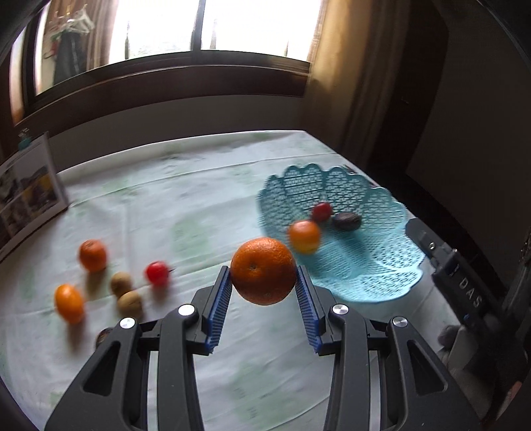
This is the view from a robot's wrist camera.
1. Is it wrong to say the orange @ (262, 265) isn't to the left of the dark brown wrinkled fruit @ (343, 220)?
Yes.
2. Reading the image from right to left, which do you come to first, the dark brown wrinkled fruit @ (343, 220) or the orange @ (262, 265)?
The dark brown wrinkled fruit.
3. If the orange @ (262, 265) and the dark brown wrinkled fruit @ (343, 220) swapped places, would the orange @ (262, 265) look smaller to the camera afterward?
Yes.
